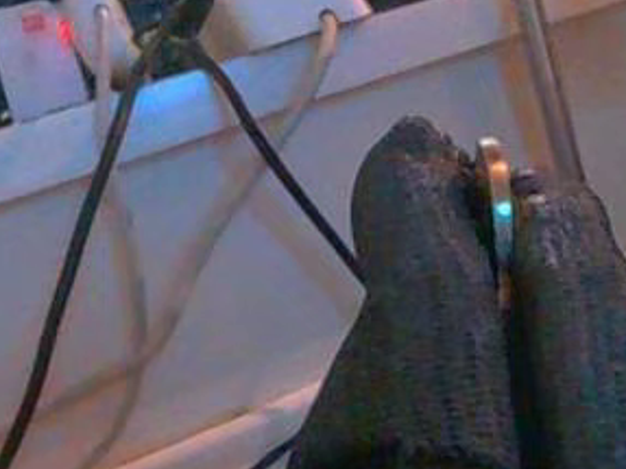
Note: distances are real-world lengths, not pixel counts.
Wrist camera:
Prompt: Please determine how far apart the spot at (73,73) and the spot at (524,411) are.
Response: 45.8 centimetres

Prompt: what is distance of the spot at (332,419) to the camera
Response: 6.7 centimetres

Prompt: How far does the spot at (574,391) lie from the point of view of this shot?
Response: 6.4 centimetres

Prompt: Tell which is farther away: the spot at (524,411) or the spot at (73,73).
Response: The spot at (73,73)

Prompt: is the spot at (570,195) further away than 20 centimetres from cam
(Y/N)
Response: N

